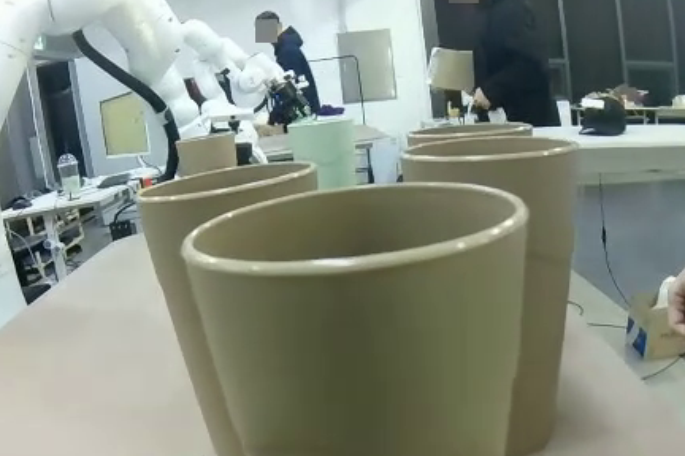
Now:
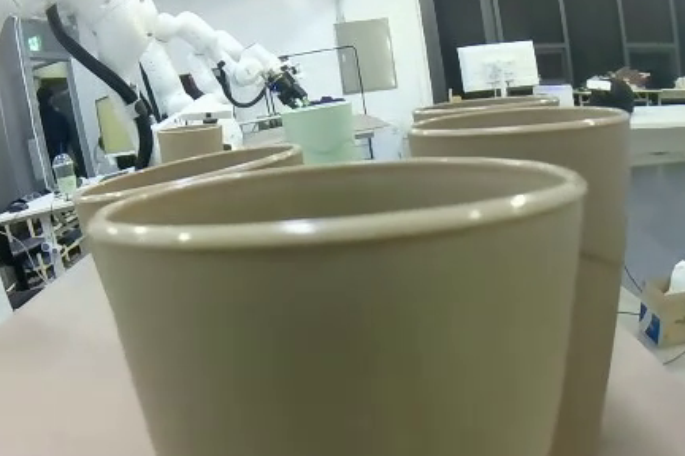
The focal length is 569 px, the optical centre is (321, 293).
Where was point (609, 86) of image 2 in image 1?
[603, 104]
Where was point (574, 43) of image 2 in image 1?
[574, 59]
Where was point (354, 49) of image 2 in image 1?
[355, 59]
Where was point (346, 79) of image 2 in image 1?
[346, 89]
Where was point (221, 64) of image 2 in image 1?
[225, 71]
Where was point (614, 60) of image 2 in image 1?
[613, 77]
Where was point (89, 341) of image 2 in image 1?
[108, 329]
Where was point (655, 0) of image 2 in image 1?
[655, 19]
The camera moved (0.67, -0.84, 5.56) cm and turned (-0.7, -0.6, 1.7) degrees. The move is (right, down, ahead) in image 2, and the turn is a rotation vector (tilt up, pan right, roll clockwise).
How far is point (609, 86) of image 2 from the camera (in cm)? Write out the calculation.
In image 1: (603, 104)
Lens distortion: too large to triangulate
Estimated depth ≈ 157.4 cm
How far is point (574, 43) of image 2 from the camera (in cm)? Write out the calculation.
In image 1: (574, 59)
Lens distortion: too large to triangulate
Estimated depth ≈ 510.7 cm
